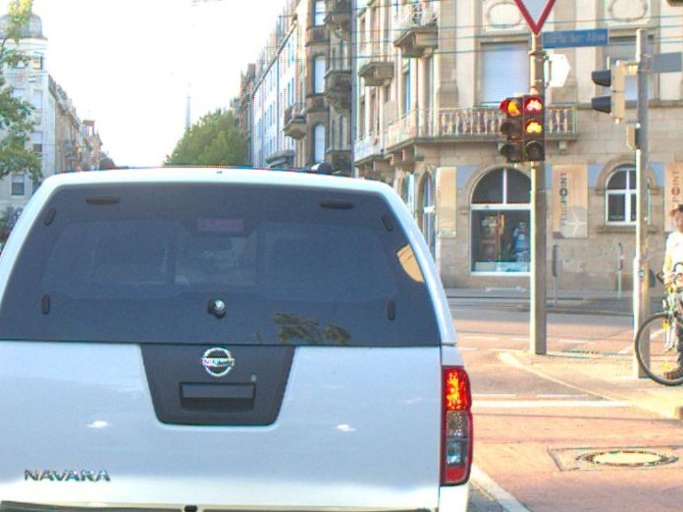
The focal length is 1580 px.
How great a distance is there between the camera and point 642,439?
11.8m

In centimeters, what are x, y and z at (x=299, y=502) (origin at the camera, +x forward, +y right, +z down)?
(527, -14, 78)

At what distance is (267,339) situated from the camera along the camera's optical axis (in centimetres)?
529

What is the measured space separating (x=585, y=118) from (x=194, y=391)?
46.5 metres

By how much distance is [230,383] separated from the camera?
5.23 m

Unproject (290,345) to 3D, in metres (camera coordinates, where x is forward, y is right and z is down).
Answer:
(5.19, -0.17, 0.28)

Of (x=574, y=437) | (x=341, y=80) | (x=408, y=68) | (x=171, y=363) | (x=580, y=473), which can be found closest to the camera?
(x=171, y=363)

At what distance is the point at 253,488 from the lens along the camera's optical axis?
5232 mm

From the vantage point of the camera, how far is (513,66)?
169ft

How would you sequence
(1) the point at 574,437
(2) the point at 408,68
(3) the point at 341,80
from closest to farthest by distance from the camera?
1. (1) the point at 574,437
2. (2) the point at 408,68
3. (3) the point at 341,80

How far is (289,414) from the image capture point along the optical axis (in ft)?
17.0

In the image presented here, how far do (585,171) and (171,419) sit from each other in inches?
1830

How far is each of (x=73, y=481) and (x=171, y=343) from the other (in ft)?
1.76

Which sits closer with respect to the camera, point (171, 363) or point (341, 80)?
point (171, 363)

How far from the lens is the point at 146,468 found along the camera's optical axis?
516cm

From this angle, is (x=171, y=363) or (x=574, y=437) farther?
(x=574, y=437)

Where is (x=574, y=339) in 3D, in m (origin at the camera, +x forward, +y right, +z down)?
(23.36, 3.38, 1.16)

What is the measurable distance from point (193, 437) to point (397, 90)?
2260 inches

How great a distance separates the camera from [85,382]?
204 inches

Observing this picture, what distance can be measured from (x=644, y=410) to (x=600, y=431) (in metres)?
1.19

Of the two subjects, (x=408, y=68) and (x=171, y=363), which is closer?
(x=171, y=363)

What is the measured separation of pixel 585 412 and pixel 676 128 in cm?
3765

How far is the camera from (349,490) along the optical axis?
17.1ft
